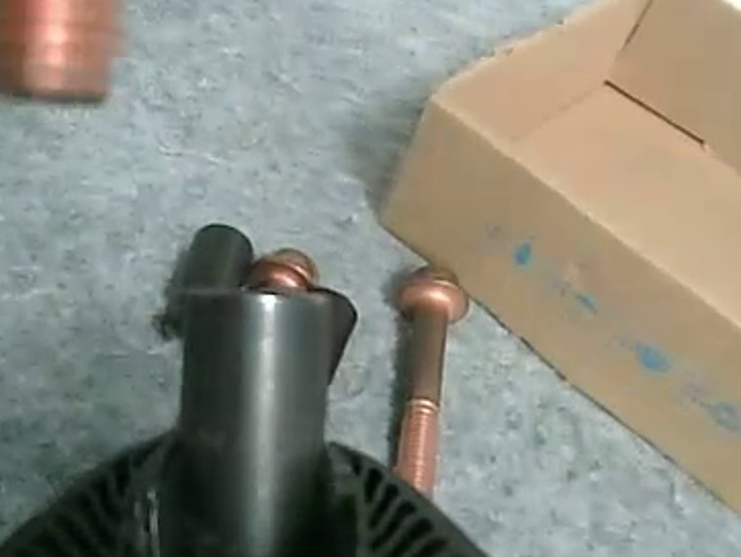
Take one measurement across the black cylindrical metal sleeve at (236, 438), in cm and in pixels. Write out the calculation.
True size: about 1.9 cm
Edges: (178, 436), (325, 441)
Apparent size = sqrt((325 - 178)^2 + (441 - 436)^2) = 147 px
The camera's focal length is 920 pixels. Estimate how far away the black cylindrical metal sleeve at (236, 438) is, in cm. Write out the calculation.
Distance = focal length * true size / apparent size = 920 * 1.9 / 147 = 11.9 cm
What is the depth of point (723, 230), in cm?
32.4
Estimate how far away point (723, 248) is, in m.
0.317
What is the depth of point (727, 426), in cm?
23.0
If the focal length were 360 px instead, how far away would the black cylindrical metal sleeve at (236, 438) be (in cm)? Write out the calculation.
Distance = focal length * true size / apparent size = 360 * 1.9 / 147 = 4.7 cm
